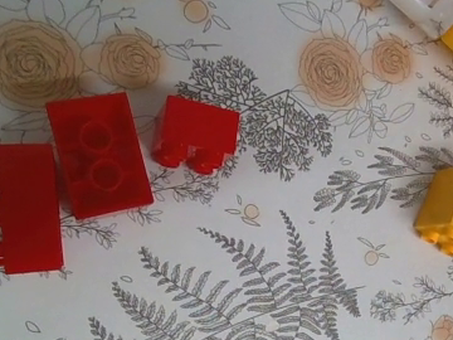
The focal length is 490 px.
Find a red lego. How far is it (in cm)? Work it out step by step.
Pixel: (93, 129)
Opposite edges: (86, 99), (114, 212)
Apparent size = sqrt((114 - 86)**2 + (212 - 99)**2) = 116 px
Real size ~ 4.7 cm
Distance = focal length * real size / apparent size = 490 * 4.7 / 116 = 19.9 cm
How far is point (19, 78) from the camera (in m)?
0.209
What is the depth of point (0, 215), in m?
0.177
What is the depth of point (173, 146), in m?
0.207
